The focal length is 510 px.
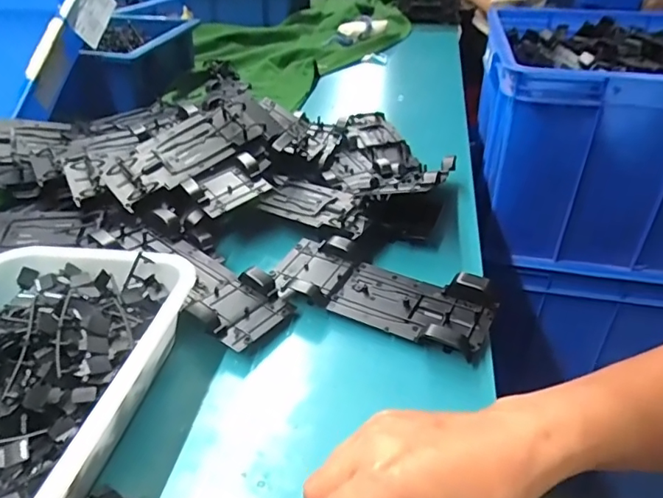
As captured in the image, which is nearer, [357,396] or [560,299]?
[357,396]

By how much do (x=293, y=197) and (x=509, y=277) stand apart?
38.8cm

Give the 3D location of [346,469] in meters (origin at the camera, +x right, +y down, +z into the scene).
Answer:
(0.008, 0.110, 0.254)

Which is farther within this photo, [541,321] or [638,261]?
[541,321]

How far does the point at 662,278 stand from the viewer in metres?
0.711

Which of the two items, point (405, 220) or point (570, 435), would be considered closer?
point (570, 435)

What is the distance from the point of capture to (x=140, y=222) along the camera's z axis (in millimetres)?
510

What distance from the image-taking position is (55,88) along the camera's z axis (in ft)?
2.365

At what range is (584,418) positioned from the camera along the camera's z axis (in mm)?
260

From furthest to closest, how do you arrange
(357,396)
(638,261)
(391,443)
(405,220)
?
(638,261) > (405,220) > (357,396) > (391,443)

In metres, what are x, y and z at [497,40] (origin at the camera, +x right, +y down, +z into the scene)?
(0.234, -0.294, 0.719)

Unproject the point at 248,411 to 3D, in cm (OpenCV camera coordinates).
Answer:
(-5.9, 11.6, 36.5)

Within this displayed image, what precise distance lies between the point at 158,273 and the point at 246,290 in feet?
0.245

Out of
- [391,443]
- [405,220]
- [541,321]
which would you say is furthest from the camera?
[541,321]

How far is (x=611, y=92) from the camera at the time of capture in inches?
23.57

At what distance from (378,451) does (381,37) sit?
3.804ft

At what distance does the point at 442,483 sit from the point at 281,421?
149 mm

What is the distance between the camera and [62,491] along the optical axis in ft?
0.912

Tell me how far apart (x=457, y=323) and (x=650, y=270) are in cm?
45.8

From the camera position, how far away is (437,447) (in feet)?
0.803

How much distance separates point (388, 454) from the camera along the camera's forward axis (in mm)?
240

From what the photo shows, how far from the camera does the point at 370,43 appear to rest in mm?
1233

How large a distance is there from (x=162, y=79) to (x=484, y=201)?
1.947ft
